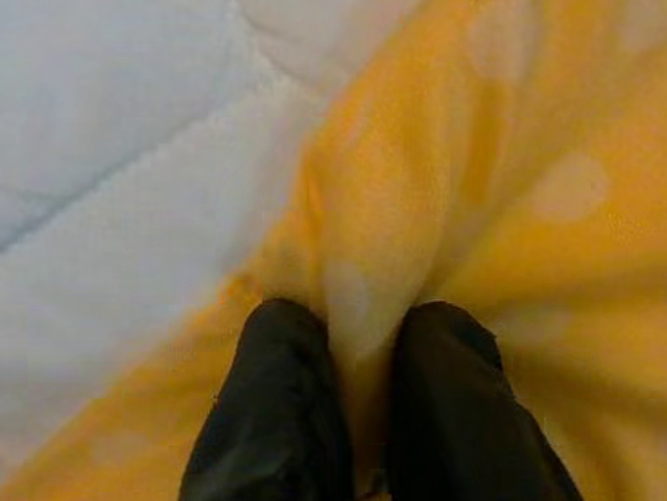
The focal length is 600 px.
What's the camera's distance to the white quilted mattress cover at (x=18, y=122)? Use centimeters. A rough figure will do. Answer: around 10 centimeters
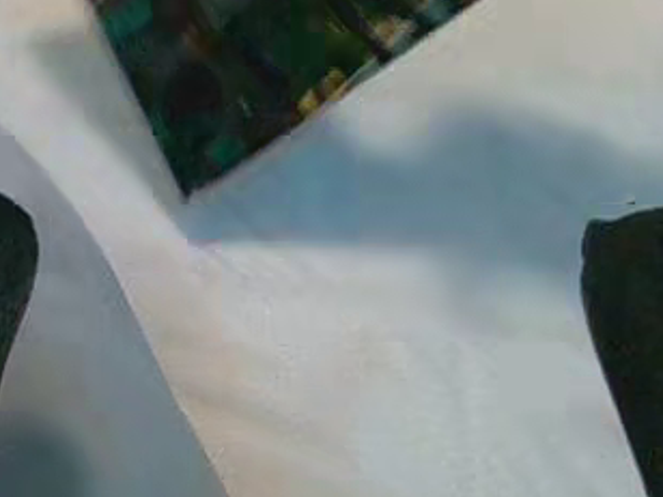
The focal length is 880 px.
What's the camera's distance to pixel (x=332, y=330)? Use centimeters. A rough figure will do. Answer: around 33 centimeters
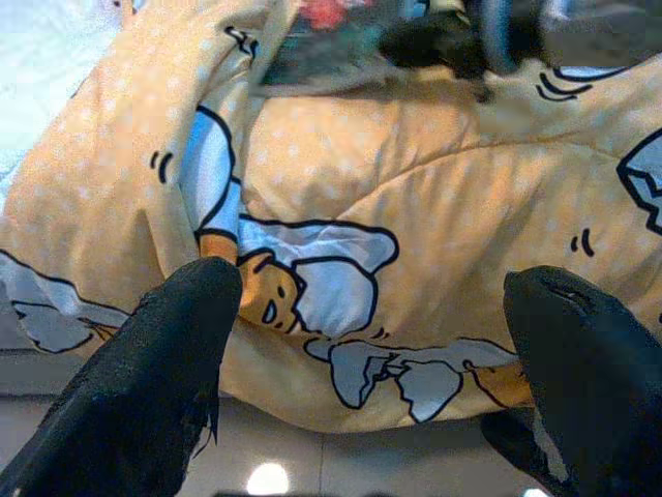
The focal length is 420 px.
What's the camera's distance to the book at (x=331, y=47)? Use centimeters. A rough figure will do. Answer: around 41 centimeters
